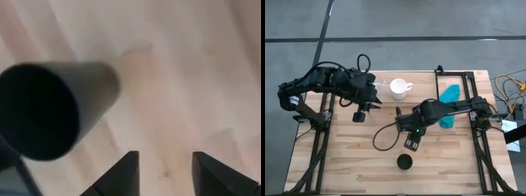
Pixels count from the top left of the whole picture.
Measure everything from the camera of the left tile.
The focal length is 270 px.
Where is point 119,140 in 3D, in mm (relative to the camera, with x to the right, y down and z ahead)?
(-13, 54, 337)

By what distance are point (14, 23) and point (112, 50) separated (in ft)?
0.42

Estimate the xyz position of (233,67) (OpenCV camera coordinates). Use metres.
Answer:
(0.111, -0.032, 0.285)

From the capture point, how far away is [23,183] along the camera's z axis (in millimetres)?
388

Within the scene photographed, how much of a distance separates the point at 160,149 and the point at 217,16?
0.537ft

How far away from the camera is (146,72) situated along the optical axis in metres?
0.31

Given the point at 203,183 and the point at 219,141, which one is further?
the point at 219,141

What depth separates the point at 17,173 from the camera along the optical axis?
15.18 inches

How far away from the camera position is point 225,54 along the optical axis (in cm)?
28.5

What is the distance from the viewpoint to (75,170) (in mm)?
363

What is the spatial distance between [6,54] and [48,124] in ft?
0.49

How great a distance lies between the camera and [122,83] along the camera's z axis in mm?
321

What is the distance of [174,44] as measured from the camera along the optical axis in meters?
0.30

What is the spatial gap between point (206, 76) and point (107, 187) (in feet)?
0.80

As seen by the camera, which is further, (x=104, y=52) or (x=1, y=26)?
(x=1, y=26)

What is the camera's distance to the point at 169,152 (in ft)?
1.06

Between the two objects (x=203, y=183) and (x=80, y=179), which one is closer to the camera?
(x=203, y=183)
